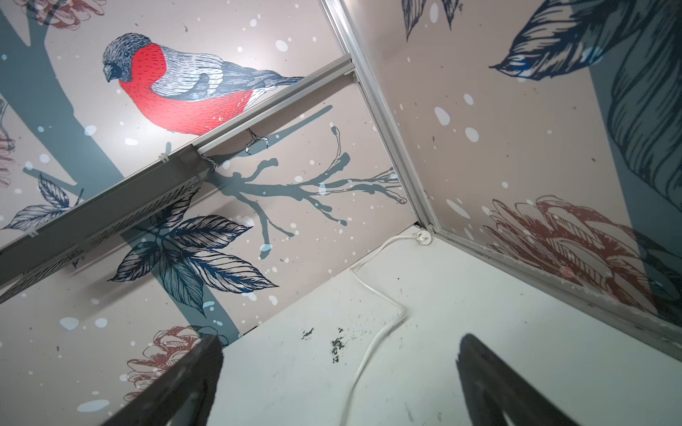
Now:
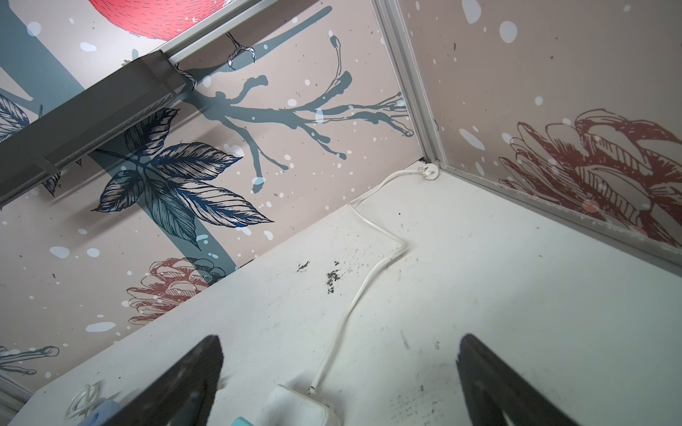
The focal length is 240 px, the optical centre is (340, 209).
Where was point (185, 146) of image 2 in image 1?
[201, 218]
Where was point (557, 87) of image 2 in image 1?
[516, 177]
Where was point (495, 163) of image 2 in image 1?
[481, 230]
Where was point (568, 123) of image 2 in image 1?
[531, 203]
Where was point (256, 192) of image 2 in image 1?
[263, 258]
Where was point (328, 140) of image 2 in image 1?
[330, 209]
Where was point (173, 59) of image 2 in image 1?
[200, 150]
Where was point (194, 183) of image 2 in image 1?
[207, 251]
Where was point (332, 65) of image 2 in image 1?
[333, 148]
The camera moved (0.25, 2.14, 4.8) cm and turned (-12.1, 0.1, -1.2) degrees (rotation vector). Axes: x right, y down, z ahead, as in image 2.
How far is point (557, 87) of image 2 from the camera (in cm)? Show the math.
In image 1: (516, 177)
Lens distortion: small, but non-square pixels can throw off triangulation
Depth ~ 25.8 cm
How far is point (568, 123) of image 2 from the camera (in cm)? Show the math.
In image 1: (531, 203)
Lens distortion: small
Without the rotation = (531, 203) rotated by (12.1, -0.1, 1.2) degrees = (536, 155)
Shift in x = 536 - 568 = -32 px
Pixels from centre = 536 - 340 = 196 px
Depth = (focal length * move right - pixels from centre * move ahead) / shift = (240 * 0.25 - 196 * 4.8) / (-32) = (60 - 940.8) / (-32) = -880.8 / (-32) = 27.5 cm
